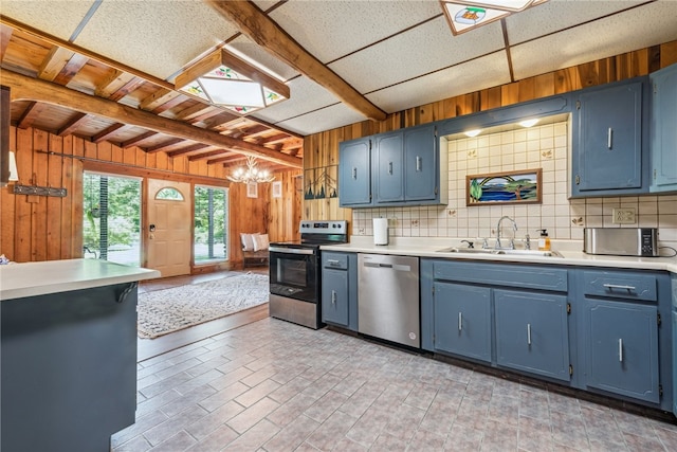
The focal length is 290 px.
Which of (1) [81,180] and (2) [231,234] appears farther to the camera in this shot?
(2) [231,234]

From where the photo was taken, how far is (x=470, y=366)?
2.31 metres

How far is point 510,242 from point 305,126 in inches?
106

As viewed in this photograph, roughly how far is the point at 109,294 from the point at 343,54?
7.04 ft

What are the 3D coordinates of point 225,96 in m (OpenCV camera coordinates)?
(-1.02, -1.17, 2.60)

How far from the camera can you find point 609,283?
1.77 m

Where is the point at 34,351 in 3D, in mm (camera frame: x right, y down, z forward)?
(-1266, 524, 1195)

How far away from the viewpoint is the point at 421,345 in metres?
2.48

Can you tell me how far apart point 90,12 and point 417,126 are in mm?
2569

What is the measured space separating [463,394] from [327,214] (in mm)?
2519

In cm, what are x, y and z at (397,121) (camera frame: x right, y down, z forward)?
(67, -119, 326)

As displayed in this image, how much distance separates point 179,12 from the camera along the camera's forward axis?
1.73m

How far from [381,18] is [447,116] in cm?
138

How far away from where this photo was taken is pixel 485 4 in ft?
5.10

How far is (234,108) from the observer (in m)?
2.87

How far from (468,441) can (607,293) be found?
4.10 feet

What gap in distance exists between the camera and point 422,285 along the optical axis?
247 cm

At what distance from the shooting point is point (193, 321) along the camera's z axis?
3.36 metres

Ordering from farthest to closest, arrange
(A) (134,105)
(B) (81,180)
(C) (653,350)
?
1. (B) (81,180)
2. (A) (134,105)
3. (C) (653,350)

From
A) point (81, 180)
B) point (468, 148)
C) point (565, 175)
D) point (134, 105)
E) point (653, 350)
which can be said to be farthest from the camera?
point (81, 180)

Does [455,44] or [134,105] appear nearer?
[455,44]

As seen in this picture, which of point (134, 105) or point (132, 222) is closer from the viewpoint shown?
point (134, 105)

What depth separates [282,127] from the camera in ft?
12.5
